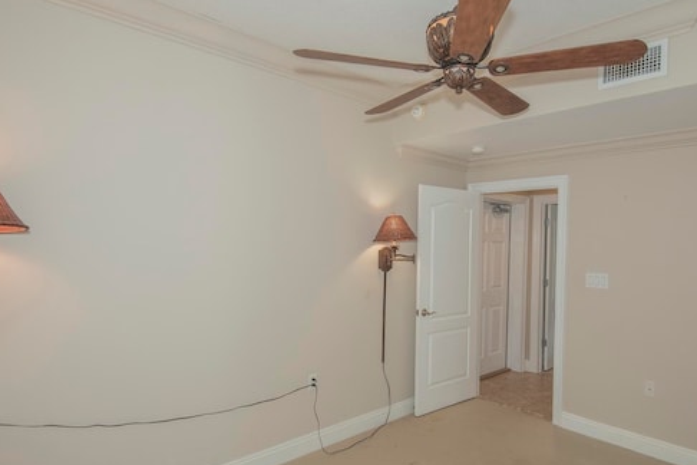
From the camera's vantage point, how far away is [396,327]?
372 cm

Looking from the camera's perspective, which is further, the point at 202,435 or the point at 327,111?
the point at 327,111

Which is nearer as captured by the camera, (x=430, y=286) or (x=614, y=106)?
(x=614, y=106)

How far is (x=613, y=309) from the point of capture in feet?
10.5

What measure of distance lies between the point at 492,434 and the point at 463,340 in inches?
36.0

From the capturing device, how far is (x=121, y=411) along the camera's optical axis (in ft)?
7.91

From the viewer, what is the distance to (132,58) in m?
2.47

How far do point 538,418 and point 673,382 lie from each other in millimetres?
1173

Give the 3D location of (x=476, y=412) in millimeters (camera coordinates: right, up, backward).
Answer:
(1198, -1671, -3779)

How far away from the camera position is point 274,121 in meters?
2.98

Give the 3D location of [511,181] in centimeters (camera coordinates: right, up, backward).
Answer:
(156, 48, -393)

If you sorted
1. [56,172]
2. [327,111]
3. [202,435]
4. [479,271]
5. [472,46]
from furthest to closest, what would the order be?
[479,271] → [327,111] → [202,435] → [56,172] → [472,46]

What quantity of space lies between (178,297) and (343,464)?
1612 millimetres

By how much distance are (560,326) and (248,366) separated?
8.49 ft

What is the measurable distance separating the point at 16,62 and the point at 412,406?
142 inches

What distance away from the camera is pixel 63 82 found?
2.28m

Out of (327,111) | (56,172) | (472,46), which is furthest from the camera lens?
(327,111)

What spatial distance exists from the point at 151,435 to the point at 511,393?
339 cm

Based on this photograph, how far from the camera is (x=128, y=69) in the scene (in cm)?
245

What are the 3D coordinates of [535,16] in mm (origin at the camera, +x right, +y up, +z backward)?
(1021, 1167, -2261)

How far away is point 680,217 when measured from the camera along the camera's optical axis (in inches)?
113

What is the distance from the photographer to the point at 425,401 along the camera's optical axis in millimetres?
3737

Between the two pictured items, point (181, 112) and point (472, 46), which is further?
point (181, 112)
